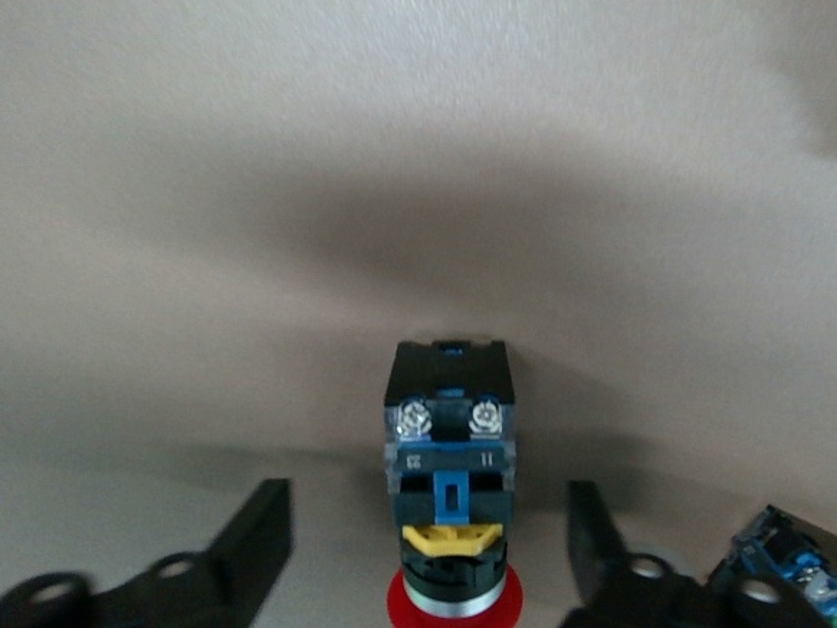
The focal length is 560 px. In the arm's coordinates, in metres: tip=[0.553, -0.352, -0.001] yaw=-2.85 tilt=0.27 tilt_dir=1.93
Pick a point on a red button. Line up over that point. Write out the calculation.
Red button: pixel (447, 492)
Going straight down, the gripper lands at: (429, 499)
Gap right in the image ~ 0.005 m
Gap up in the image ~ 0.021 m
Image right, in the arm's axes = (cos(yaw), sin(yaw)) = (cos(-2.85), sin(-2.85)) = (-0.958, -0.287)
Image up, in the arm's axes = (-sin(yaw), cos(yaw)) = (0.287, -0.958)
Move = gap right * image right + gap up * image up = 0.005 * (-0.958, -0.287) + 0.021 * (0.287, -0.958) = (0.001, -0.022) m
Target = tip + move = (0.553, -0.352) + (0.001, -0.022) = (0.554, -0.374) m
Length of the move = sqrt(0.001**2 + (-0.022)**2) = 0.022 m
Already lined up (within 0.02 m)? 0.022 >= 0.02, so no
